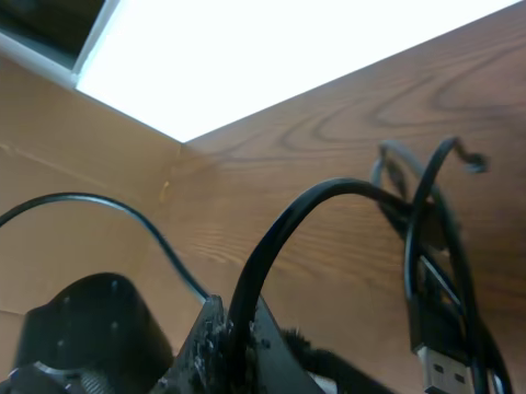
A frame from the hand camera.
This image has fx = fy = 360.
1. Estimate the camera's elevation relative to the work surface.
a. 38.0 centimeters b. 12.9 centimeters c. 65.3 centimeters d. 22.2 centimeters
a
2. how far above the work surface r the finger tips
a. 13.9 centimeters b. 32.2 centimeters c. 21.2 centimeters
b
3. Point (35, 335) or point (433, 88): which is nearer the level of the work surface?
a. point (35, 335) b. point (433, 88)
b
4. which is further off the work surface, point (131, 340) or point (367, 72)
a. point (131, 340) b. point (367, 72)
a
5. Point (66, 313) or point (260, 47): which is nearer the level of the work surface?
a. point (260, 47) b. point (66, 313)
a
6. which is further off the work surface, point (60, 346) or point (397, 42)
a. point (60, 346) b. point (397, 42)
a
